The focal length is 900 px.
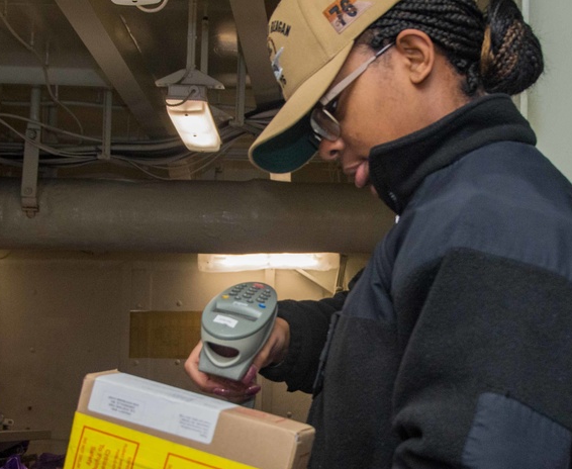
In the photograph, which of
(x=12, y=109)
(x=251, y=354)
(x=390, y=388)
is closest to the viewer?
(x=390, y=388)

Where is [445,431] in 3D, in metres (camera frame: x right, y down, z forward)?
(0.13, 0.16, 0.75)

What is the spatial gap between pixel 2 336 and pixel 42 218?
152 centimetres

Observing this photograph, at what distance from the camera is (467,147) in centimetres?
94

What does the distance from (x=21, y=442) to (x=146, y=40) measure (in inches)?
73.9

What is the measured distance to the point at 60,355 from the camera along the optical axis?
577 centimetres

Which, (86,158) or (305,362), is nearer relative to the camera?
(305,362)

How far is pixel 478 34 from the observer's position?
104 cm

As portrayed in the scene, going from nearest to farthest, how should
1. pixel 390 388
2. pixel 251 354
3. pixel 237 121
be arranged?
pixel 390 388
pixel 251 354
pixel 237 121

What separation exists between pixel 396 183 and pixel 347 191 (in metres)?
3.68

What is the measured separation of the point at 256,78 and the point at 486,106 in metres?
3.29

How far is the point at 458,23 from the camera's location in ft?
3.39

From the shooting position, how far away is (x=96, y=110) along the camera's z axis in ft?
16.8

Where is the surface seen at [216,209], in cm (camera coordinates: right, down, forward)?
(-35, -12, 456)

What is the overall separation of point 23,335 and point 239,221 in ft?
6.69

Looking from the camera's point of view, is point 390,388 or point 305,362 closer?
point 390,388

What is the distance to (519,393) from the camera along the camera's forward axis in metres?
0.75

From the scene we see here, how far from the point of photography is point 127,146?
4.74 m

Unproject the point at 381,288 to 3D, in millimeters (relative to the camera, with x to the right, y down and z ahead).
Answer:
(98, 56, 937)

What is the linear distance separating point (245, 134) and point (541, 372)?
400cm

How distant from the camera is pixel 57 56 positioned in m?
4.30

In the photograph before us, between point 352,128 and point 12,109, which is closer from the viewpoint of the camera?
point 352,128

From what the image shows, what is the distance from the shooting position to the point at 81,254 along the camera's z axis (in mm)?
5902
